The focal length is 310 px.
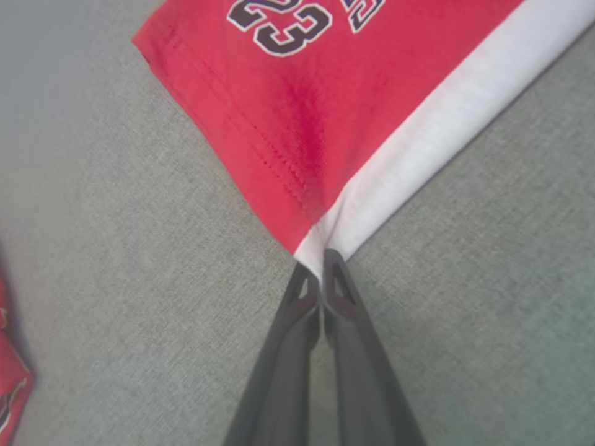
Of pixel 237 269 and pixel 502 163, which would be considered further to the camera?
pixel 237 269

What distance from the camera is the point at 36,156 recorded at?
208 mm

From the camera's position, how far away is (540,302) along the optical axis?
78 millimetres

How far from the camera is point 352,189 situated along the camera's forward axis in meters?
0.10

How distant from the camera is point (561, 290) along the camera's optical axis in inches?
3.01

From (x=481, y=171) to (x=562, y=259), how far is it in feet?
0.11

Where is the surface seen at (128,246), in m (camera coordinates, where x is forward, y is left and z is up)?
(0.144, 0.075, -0.011)

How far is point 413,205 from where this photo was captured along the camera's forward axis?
0.313 ft

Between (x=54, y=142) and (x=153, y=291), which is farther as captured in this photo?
(x=54, y=142)

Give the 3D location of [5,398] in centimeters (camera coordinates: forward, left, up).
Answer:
(15.0, 13.8, -8.3)

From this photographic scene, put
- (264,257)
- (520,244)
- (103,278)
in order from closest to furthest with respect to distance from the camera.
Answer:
(520,244), (264,257), (103,278)

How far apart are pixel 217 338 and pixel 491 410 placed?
0.09m

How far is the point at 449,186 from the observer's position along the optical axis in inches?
3.63

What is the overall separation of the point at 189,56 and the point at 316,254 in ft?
0.35

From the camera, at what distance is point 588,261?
2.92 inches

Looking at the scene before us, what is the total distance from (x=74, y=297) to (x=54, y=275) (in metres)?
0.02

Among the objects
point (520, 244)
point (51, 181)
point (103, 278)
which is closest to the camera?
point (520, 244)

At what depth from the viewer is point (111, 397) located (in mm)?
131

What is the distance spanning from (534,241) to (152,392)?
0.14m

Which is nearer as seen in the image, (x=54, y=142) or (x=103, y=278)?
(x=103, y=278)

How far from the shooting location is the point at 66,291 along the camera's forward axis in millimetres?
157

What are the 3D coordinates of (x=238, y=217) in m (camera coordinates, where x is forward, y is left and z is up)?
(0.121, 0.022, 0.002)

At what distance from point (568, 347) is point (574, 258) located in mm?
24
